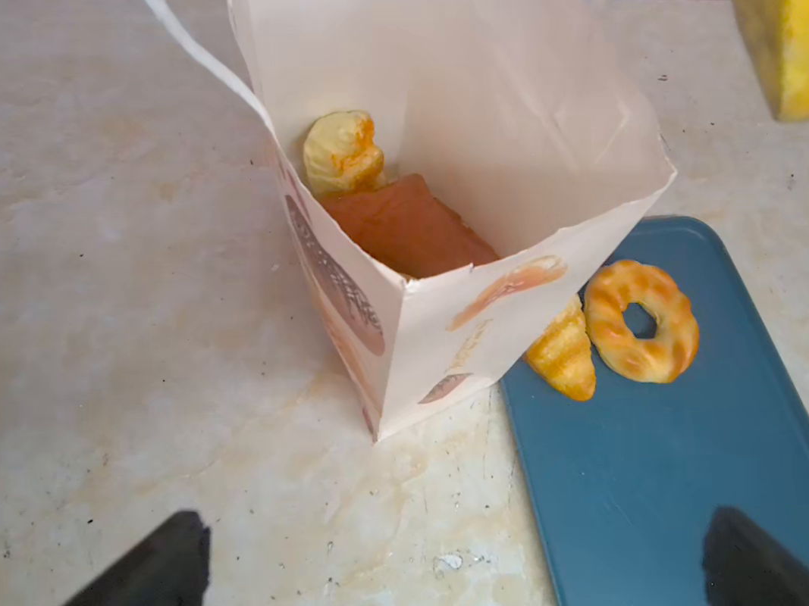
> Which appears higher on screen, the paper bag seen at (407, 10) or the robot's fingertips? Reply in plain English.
The paper bag seen at (407, 10) is higher in the image.
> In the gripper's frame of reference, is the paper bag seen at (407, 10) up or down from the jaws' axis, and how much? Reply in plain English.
About 6.8 cm up.
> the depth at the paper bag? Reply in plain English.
33.0 cm.
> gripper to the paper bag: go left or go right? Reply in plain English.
That's left.
